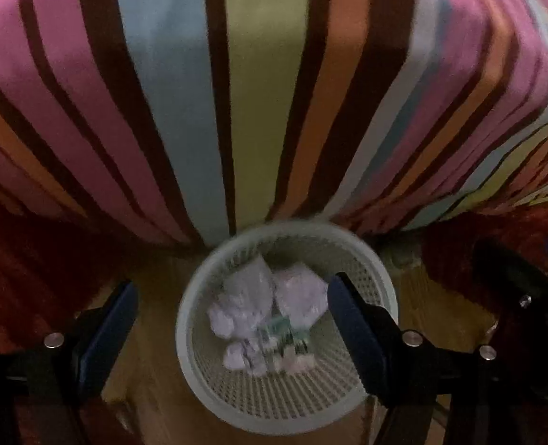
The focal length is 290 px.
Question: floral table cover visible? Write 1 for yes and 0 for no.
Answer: 0

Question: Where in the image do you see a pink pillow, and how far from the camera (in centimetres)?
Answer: No pink pillow in view, so I can't say.

Question: the green-printed wrapper further than 70 cm from cam
Write 1 for yes and 0 for no.
Answer: 0

